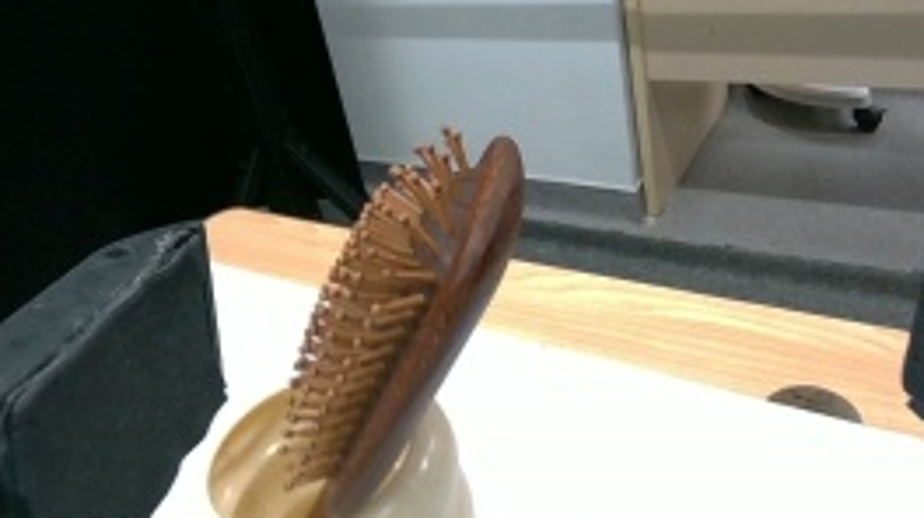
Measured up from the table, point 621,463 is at 0.000 meters.
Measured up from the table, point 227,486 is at 0.090 meters.
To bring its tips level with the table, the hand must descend 0.233 meters.
